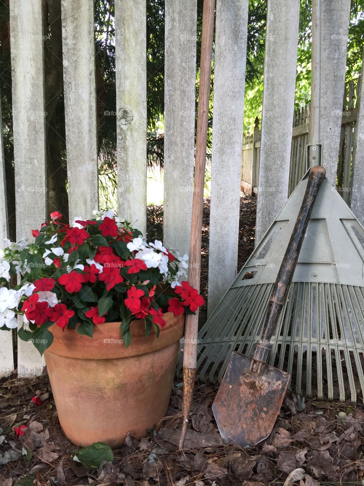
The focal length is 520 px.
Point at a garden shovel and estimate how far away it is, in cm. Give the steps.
Position in the image: (253, 374)
Edge pixels: (236, 442), (317, 166)
Apparent span = √((317 - 236)² + (442 - 166)²) = 288 px
True span ≈ 65.7 cm
Depth = focal length × true span / apparent span = 520 × 65.7 / 288 = 118.6 cm
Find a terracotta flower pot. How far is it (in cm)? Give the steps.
Position in the image: (112, 379)
Edge pixels: (57, 411), (183, 333)
Apparent span = √((183 - 57)² + (411 - 333)²) = 148 px
True span ≈ 32.8 cm
Depth = focal length × true span / apparent span = 520 × 32.8 / 148 = 115.2 cm
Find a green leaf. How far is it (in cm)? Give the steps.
Position in the image: (95, 455)
Edge pixels: (77, 458), (112, 451)
Apparent span = √((112 - 77)² + (458 - 451)²) = 36 px
True span ≈ 7.7 cm
Depth = focal length × true span / apparent span = 520 × 7.7 / 36 = 111.2 cm
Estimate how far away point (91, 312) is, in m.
1.073
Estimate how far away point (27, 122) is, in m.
1.404
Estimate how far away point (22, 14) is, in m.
1.363
